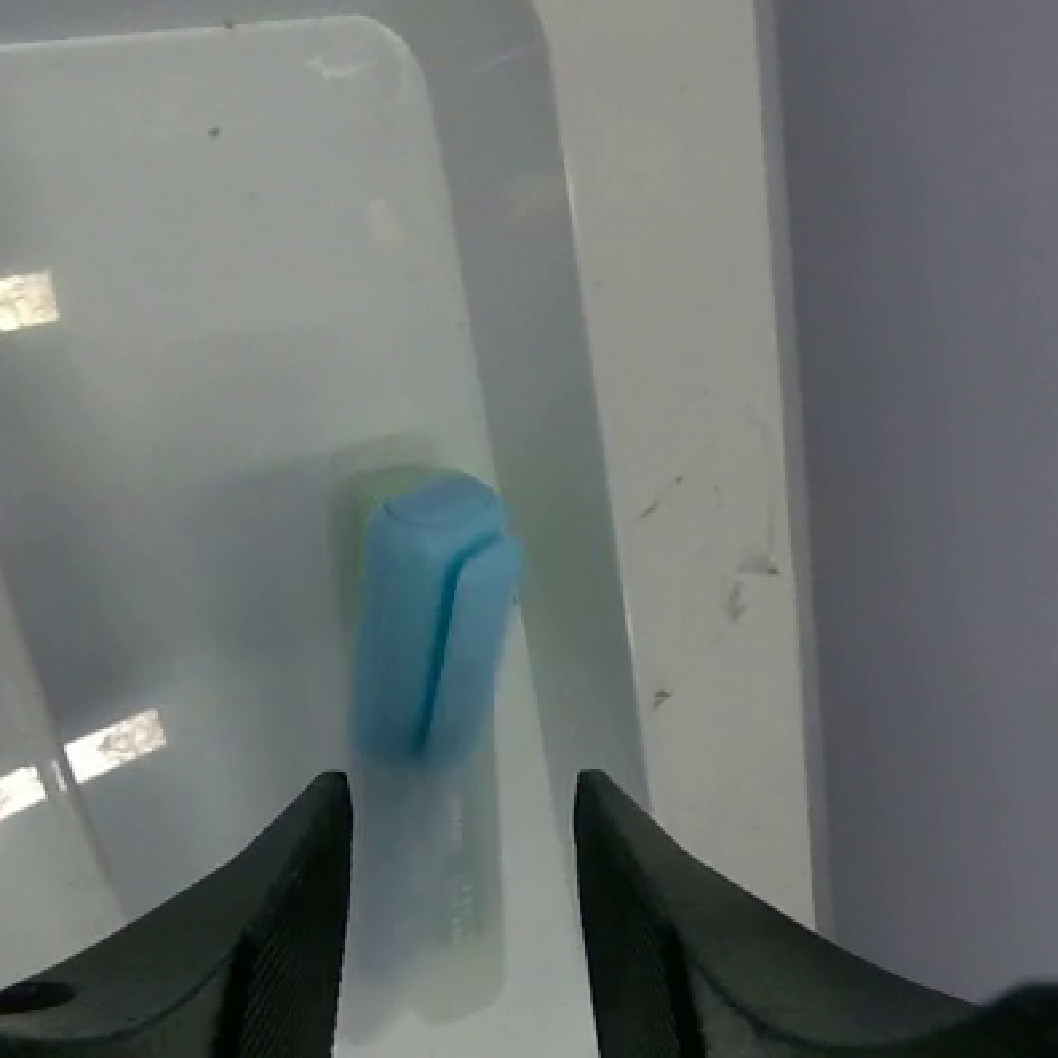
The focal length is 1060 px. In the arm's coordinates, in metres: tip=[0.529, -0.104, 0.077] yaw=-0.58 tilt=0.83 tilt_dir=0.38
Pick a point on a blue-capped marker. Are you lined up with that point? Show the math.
Blue-capped marker: pixel (431, 650)
Where the gripper would land if lowered vertically: (299, 672)
Gap right in the image ≈ 0.016 m
Gap up in the image ≈ 0.007 m
Image right, in the arm's axes = (cos(yaw), sin(yaw)) = (cos(-0.58), sin(-0.58)) = (0.836, -0.548)
Image up, in the arm's axes = (-sin(yaw), cos(yaw)) = (0.548, 0.836)
Move = gap right × image right + gap up × image up = 0.016 × (0.836, -0.548) + 0.007 × (0.548, 0.836) = (0.017, -0.003) m
New position = tip + move = (0.529, -0.104) + (0.017, -0.003) = (0.546, -0.107) m
Distance to move = √(0.017² + (-0.003)²) = 0.017 m
Lined up (within 0.02 m)? 0.017 < 0.02, so yes
